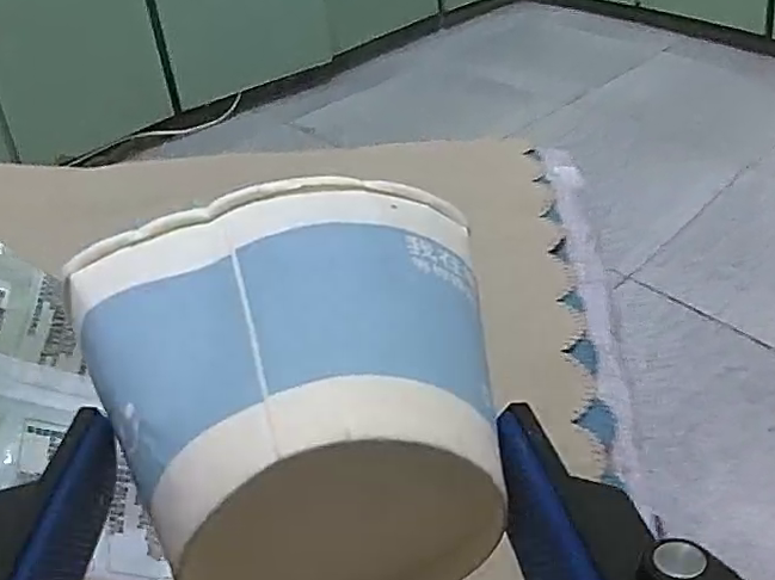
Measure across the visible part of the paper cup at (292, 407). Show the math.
True size ≈ 5.5 cm
Edges: (128, 457), (484, 349)
Apparent size = √((484 − 128)² + (457 − 349)²) = 372 px
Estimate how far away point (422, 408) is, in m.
0.09
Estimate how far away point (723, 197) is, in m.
1.26
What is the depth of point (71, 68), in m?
1.67
